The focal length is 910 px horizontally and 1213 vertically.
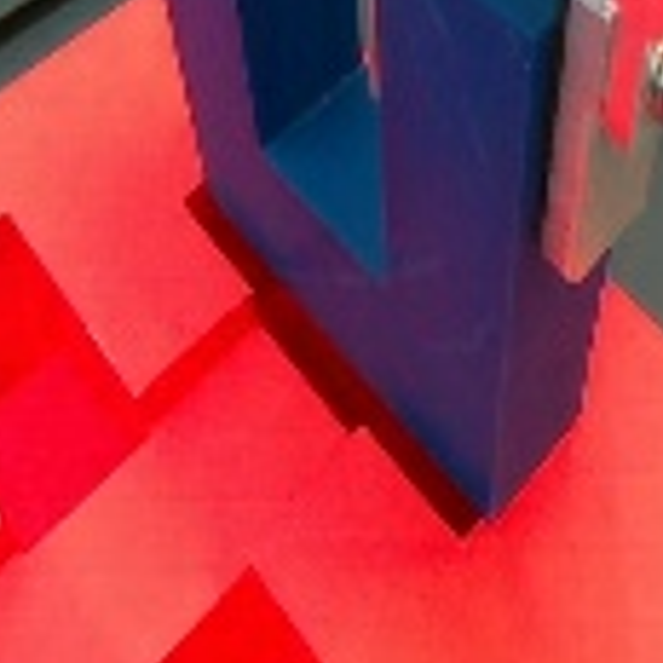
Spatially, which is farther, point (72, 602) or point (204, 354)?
point (204, 354)

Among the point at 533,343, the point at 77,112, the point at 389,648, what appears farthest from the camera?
the point at 77,112

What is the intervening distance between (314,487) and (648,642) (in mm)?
74

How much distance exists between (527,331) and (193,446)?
95mm

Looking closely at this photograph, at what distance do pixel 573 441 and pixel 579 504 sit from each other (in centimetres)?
1.2

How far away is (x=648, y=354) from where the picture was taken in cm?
20.4

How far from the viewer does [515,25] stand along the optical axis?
113 mm

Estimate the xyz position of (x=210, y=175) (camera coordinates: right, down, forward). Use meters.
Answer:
(-0.030, -0.030, 0.233)

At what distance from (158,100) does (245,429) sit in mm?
83

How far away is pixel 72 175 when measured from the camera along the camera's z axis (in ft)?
0.821

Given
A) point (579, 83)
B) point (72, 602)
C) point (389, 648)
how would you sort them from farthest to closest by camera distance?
1. point (72, 602)
2. point (389, 648)
3. point (579, 83)

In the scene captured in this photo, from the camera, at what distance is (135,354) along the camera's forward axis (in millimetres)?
221

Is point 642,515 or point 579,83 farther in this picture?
point 642,515

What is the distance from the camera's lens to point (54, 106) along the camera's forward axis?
26.3 cm

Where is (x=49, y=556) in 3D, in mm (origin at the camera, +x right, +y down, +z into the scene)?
(-62, 37, 209)

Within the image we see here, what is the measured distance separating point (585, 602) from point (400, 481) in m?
0.044

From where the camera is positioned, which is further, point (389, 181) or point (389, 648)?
point (389, 648)

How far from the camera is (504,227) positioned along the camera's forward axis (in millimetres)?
137

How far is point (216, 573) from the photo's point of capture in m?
0.203

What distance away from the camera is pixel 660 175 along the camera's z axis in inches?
11.86

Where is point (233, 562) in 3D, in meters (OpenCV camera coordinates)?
(-0.021, 0.038, 0.204)

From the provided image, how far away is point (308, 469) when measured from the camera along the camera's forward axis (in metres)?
0.212

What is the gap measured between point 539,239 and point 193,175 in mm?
128
